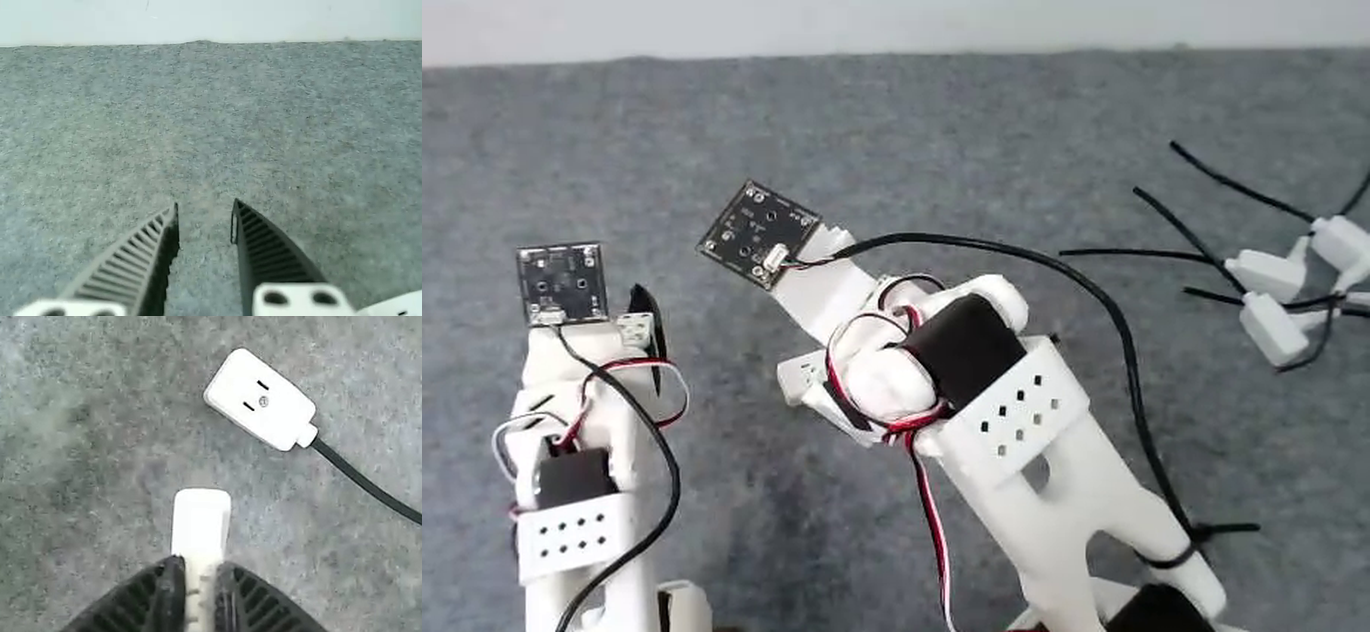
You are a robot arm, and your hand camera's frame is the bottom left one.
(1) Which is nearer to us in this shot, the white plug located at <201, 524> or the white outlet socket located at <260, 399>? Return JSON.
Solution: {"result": "white plug"}
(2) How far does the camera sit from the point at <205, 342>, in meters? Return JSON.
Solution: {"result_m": 0.272}
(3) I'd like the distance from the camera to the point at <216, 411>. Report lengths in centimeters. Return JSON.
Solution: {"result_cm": 27.1}
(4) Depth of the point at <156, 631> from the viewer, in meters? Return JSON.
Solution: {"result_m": 0.115}
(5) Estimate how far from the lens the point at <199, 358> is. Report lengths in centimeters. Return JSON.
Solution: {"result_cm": 27.1}
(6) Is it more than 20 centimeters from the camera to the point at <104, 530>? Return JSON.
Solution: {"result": true}
